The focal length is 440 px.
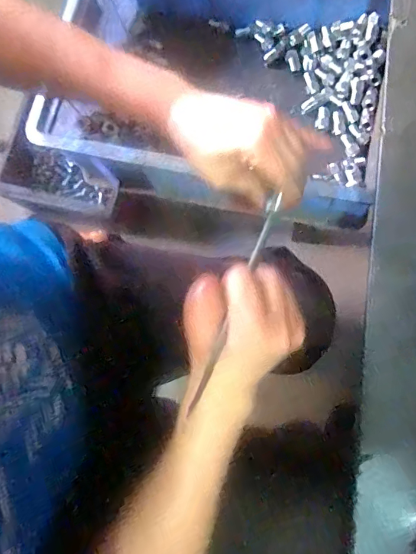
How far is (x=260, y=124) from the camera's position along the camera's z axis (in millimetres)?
313

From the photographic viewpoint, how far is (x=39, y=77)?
341 mm

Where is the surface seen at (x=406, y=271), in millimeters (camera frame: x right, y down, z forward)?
(162, -5, 336)

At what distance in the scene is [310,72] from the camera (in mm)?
580

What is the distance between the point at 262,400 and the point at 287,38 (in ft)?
2.097

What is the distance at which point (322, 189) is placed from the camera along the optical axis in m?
0.434

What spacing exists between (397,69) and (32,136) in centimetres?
38.2

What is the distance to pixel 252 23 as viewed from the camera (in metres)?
0.601

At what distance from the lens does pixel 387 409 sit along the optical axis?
1.053 ft

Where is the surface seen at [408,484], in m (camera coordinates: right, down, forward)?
(0.146, 0.148, 0.311)

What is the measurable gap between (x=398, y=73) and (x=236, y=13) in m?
0.332

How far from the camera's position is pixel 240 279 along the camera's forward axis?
291 mm

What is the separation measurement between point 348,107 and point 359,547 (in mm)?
501

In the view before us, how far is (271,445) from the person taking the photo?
0.435m

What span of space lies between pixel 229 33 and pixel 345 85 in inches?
7.66

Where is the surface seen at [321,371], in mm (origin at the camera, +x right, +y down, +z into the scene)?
(227, 181, 845)

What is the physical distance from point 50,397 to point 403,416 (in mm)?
262

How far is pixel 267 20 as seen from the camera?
0.586 meters
